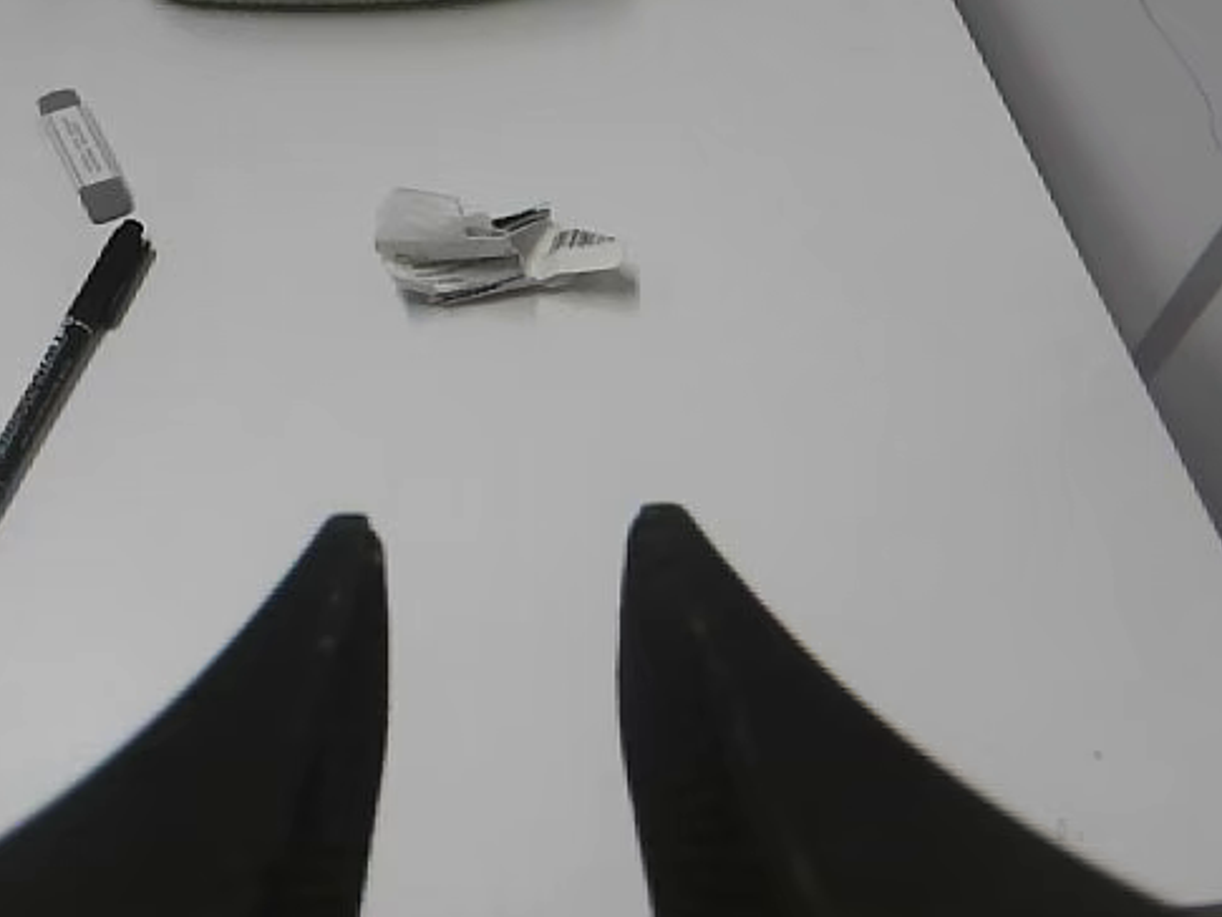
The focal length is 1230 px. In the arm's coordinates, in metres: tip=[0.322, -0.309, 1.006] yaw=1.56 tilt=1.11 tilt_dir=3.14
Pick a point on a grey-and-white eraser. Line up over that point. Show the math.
Grey-and-white eraser: at (84, 152)
Where the gripper would land: below the image
Offset right in the image ≈ -0.147 m
Offset up in the image ≈ 0.279 m
Image right, in the arm's axes = (cos(yaw), sin(yaw)) = (cos(1.56), sin(1.56)) = (0.011, 1.000)
Image up, in the arm's axes = (-sin(yaw), cos(yaw)) = (-1.000, 0.011)
Move = offset right * image right + offset up * image up = -0.147 * (0.011, 1.000) + 0.279 * (-1.000, 0.011) = (-0.281, -0.144) m
Goal = tip + move = (0.322, -0.309) + (-0.281, -0.144) = (0.041, -0.453) m
Length of the move = sqrt((-0.281)^2 + (-0.144)^2) = 0.316 m
Lined up already (within 0.02 m)? 0.316 >= 0.02, so no
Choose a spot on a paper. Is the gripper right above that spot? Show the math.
Paper: at (449, 253)
Where the gripper would land: below the image
Offset right in the image ≈ -0.017 m
Offset up in the image ≈ 0.231 m
Image right, in the arm's axes = (cos(yaw), sin(yaw)) = (cos(1.56), sin(1.56)) = (0.011, 1.000)
Image up, in the arm's axes = (-sin(yaw), cos(yaw)) = (-1.000, 0.011)
Move = offset right * image right + offset up * image up = -0.017 * (0.011, 1.000) + 0.231 * (-1.000, 0.011) = (-0.231, -0.014) m
Goal = tip + move = (0.322, -0.309) + (-0.231, -0.014) = (0.091, -0.323) m
Length of the move = sqrt((-0.231)^2 + (-0.014)^2) = 0.231 m
Lined up (within 0.02 m)? 0.231 >= 0.02, so no
